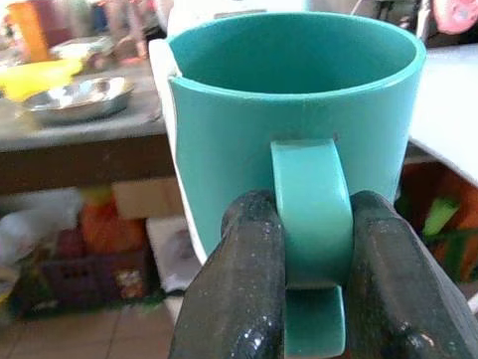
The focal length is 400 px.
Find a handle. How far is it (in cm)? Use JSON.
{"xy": [312, 193], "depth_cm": 8.0}
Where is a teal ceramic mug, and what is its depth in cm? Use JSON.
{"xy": [287, 103], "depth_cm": 8.6}
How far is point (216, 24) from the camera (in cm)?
14.1
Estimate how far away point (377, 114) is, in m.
0.095
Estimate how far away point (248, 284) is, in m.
0.061
